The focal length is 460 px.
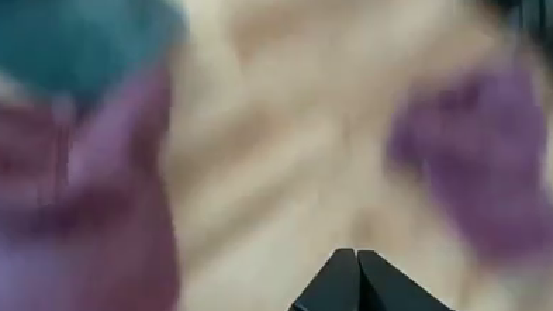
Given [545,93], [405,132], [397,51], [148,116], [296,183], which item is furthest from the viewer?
[545,93]

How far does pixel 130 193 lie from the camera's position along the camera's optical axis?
0.30 m

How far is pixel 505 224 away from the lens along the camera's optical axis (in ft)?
1.40

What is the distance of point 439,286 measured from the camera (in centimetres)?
41.8

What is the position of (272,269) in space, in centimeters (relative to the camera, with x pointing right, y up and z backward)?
(-0.3, -9.3, -36.8)

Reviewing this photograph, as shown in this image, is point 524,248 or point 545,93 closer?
point 524,248

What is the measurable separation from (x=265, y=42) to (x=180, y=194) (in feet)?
0.61

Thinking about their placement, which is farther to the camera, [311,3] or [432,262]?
[311,3]

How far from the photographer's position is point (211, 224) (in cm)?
36.8

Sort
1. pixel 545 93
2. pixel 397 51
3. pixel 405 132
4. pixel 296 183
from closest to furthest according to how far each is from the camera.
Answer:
pixel 296 183 < pixel 405 132 < pixel 397 51 < pixel 545 93

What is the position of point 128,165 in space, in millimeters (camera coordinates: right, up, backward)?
(-95, -7, -307)

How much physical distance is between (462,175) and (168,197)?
10.82 inches

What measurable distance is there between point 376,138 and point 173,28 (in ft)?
0.72

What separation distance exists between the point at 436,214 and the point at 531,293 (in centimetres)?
14.0

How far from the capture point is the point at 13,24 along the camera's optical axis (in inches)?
13.59

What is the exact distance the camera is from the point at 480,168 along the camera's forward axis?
0.45m

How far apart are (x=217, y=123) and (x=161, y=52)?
0.07 m

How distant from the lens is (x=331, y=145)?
1.456 ft

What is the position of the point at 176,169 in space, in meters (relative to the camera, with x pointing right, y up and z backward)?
(-0.080, -0.012, -0.379)

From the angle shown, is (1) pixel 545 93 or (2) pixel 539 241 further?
(1) pixel 545 93

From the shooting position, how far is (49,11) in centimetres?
35.1

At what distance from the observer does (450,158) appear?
0.45 metres

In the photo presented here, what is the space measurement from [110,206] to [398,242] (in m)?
0.26
